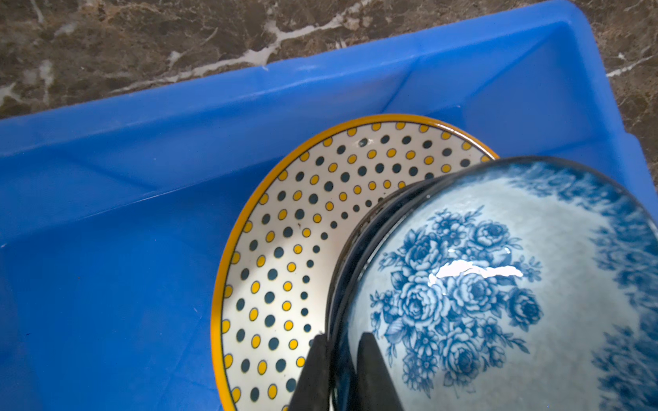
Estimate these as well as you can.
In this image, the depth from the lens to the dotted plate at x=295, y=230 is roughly 16.2 cm.
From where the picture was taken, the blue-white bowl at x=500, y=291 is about 11.9 cm away.
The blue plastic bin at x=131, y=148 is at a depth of 11.2 cm.
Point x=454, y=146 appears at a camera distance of 16.3 cm.
